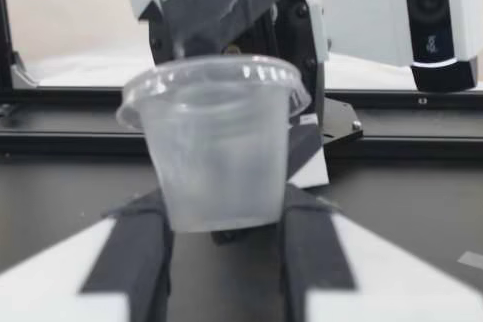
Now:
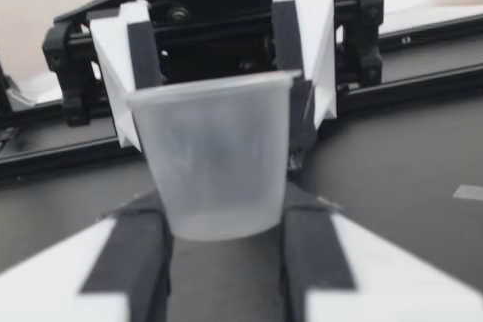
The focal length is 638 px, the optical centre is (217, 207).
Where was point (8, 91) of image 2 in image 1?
[13, 67]
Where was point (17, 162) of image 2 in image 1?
[10, 138]
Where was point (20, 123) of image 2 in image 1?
[18, 101]
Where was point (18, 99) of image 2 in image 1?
[21, 77]
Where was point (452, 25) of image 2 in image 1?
[469, 96]
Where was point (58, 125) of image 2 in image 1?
[58, 110]
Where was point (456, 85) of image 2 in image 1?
[468, 153]
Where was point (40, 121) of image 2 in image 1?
[39, 104]
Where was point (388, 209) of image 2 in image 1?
hidden
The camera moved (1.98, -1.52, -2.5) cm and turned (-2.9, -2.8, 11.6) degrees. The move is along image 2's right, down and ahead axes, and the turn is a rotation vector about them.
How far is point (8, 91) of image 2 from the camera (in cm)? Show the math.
Same point in image 1: (13, 67)
Lens distortion: small
With the camera's turn undone = (13, 67) rotated by (2.9, 2.8, -11.6) degrees = (18, 76)
Parallax in y = 76 - 91 = -15 px
Pixels from centre = 76 - 207 = -131 px
Depth = (focal length * move down - pixels from centre * move ahead) / parallax = (638 * (-1.52) - (-131) * (-2.5)) / (-15) = (-969.76 - 327.5) / (-15) = -1297.26 / (-15) = 86.5 cm
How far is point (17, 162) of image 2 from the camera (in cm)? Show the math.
Same point in image 1: (10, 138)
Lens distortion: small
With the camera's turn undone = (10, 138) rotated by (2.9, 2.8, -11.6) degrees = (30, 146)
Parallax in y = 146 - 162 = -16 px
Pixels from centre = 146 - 207 = -61 px
Depth = (focal length * move down - pixels from centre * move ahead) / parallax = (638 * (-1.52) - (-61) * (-2.5)) / (-16) = (-969.76 - 152.5) / (-16) = -1122.26 / (-16) = 70.1 cm
